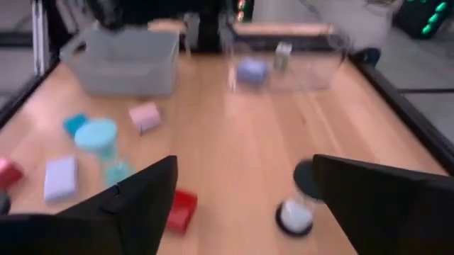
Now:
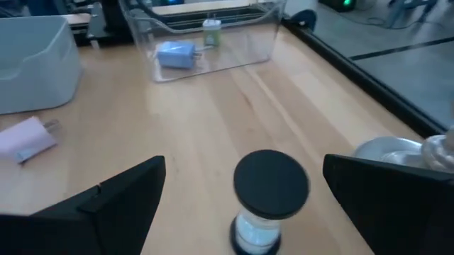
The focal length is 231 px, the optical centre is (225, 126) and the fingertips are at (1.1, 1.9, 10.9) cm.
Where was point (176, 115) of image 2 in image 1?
[246, 120]
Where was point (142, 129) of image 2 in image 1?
[220, 125]
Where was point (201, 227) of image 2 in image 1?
[256, 204]
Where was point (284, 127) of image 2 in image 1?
[328, 145]
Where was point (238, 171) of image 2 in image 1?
[297, 169]
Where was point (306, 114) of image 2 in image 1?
[350, 139]
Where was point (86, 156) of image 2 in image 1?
[180, 137]
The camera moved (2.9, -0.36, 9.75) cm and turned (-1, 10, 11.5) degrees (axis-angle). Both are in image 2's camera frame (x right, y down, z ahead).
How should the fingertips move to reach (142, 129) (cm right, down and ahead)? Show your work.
Same point in image 1: (220, 125)
Lens distortion: small
Without the rotation = (220, 125) rotated by (1, -10, -11.5) degrees = (179, 126)
Parallax in x = 179 - 142 = 37 px
Pixels from centre = 179 - 225 = -46 px
Depth = (focal length · move right - pixels from centre · move ahead) / parallax = (231 · 2.9 - (-46) · 9.75) / 37 = (669.9 - (-448.5)) / 37 = 1118.4 / 37 = 30.2 cm
Right of the camera = (x - centre x) · depth / focal length = (142 - 225) · 30.2 / 231 = -10.9 cm
Down from the camera = (y - centre y) · depth / focal length = (129 - 126) · 30.2 / 231 = 0.4 cm
From the fingertips = (right, down, depth) - fingertips = (-10.9, 0.4, 30.2) - (1.1, 1.9, 10.9) = (-12.0, -1.5, 19.3) cm
If I closed now, would that point be between the fingertips? no
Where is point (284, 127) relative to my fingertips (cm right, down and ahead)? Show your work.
Same point in image 1: (328, 145)
Lens distortion: small
Without the rotation = (328, 145) rotated by (1, -10, -11.5) degrees = (284, 124)
Parallax in y = 124 - 127 = -3 px, too small to triangulate
Estimated depth ≈ 31.1 cm
Right of the camera = (x - centre x) · depth / focal length = (284 - 225) · 31.1 / 231 = 7.9 cm
Down from the camera = (y - centre y) · depth / focal length = (127 - 126) · 31.1 / 231 = 0.1 cm
From the fingertips = (right, down, depth) - fingertips = (7.9, 0.1, 31.1) - (1.1, 1.9, 10.9) = (6.8, -1.8, 20.2) cm
If I closed now, would that point be between the fingertips? no
